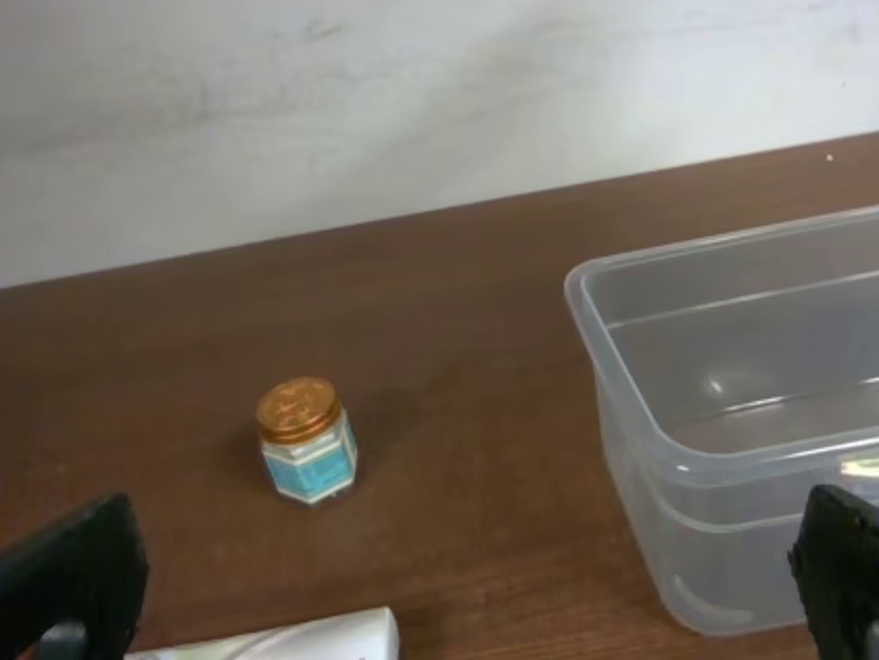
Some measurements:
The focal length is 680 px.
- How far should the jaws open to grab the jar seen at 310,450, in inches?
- Something like 1.7 inches.
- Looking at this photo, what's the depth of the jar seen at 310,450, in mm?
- Somewhere near 315 millimetres.
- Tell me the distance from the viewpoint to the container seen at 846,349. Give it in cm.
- About 33.8 centimetres from the camera.
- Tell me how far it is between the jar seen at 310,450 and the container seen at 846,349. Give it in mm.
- They're about 268 millimetres apart.
